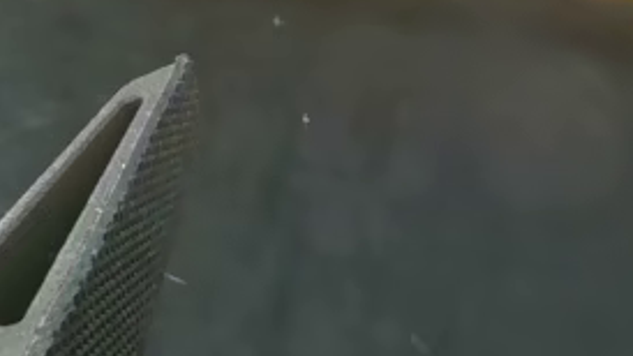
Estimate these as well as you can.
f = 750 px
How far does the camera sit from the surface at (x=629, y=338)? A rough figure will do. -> 26 centimeters
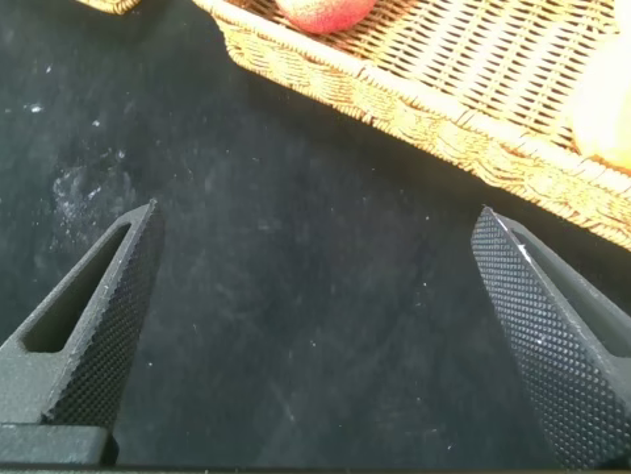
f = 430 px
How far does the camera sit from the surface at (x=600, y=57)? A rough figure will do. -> 21 centimeters
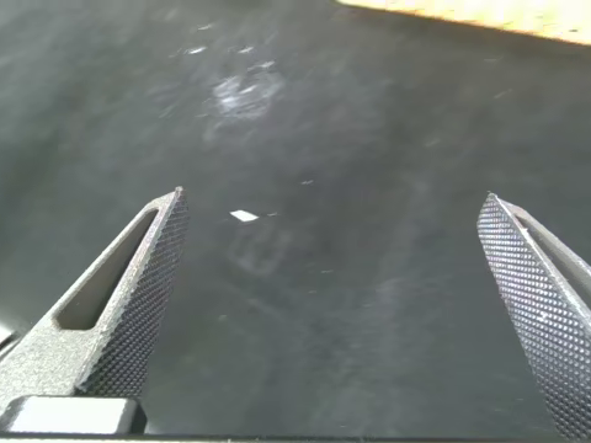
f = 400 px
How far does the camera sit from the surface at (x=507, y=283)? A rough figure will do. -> 12 centimeters
